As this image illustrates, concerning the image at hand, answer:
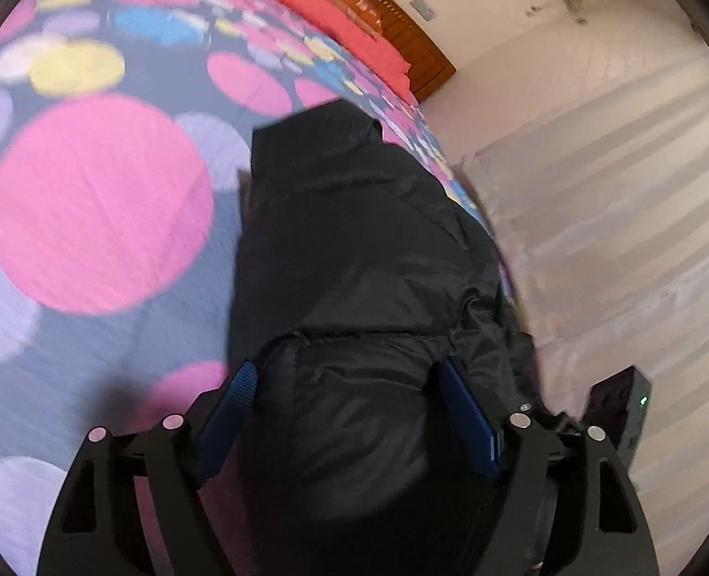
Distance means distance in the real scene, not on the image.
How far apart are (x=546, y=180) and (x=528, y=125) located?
26.4 centimetres

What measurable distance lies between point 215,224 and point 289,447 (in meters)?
0.15

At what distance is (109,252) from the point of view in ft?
0.37

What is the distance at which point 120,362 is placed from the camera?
0.330ft

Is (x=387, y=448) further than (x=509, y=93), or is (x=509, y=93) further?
(x=509, y=93)

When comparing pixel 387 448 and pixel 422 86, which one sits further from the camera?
pixel 422 86

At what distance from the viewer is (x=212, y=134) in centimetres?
20.3

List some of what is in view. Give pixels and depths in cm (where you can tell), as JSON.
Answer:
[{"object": "coloured-circle cover", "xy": [98, 206]}, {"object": "black puffy jacket", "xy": [362, 267], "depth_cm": 12.2}]

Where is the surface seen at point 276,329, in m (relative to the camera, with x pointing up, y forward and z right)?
(-0.017, 0.113, -0.031)

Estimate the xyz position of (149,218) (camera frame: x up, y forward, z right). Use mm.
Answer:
(42, 139, -122)

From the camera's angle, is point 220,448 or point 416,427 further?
point 416,427

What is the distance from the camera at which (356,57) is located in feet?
3.08

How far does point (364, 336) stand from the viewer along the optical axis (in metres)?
0.11

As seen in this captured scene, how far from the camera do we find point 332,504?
7.8 cm

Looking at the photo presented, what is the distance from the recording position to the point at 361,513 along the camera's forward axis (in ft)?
0.25

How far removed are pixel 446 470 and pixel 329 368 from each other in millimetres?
59

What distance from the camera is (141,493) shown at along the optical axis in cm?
7.8

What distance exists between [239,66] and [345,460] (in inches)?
16.58
